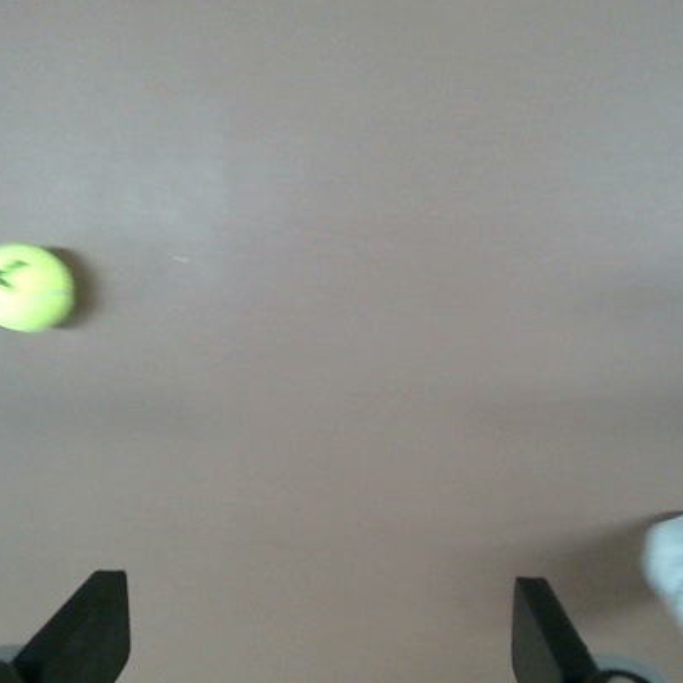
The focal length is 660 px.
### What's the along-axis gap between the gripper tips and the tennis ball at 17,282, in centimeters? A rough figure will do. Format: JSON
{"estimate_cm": 33}

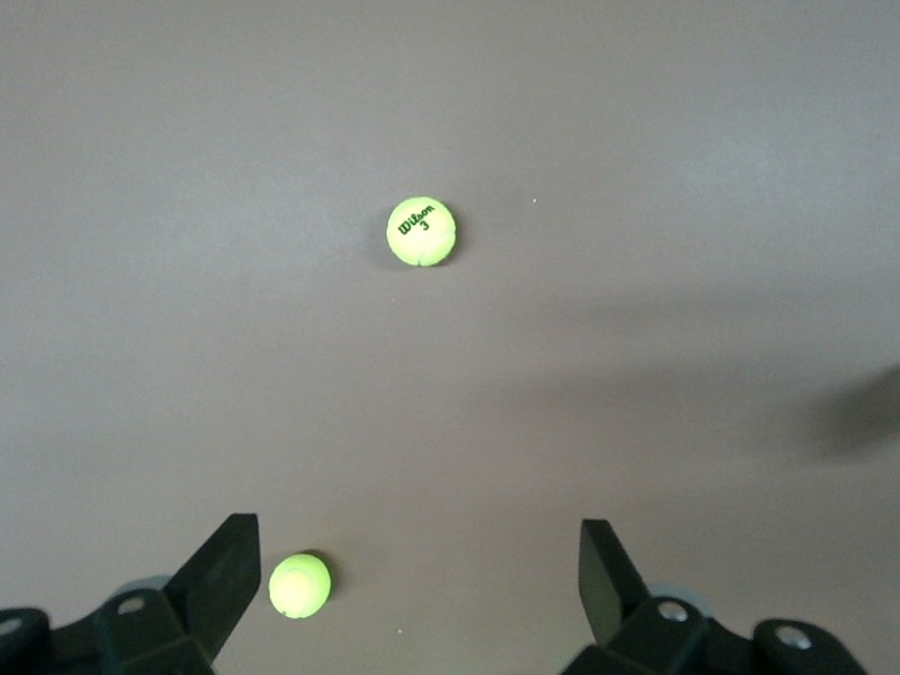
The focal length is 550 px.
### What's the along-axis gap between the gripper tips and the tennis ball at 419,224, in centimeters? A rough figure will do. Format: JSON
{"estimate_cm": 37}

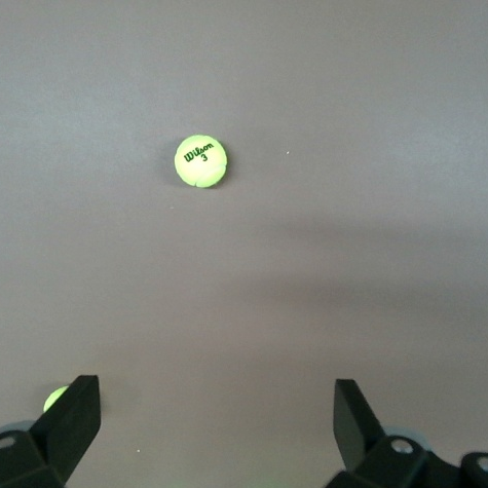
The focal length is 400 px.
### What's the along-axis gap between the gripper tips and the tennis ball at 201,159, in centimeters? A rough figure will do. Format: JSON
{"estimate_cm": 36}

